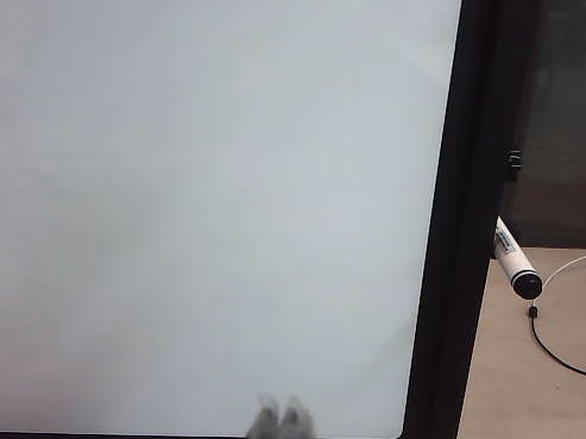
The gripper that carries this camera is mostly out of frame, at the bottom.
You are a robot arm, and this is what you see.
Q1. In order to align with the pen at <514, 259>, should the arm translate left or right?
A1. right

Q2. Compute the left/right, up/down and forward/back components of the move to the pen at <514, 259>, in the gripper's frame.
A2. 11.0 cm to the right; 10.5 cm down; 18.9 cm forward

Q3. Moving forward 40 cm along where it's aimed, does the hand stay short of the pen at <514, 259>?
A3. No

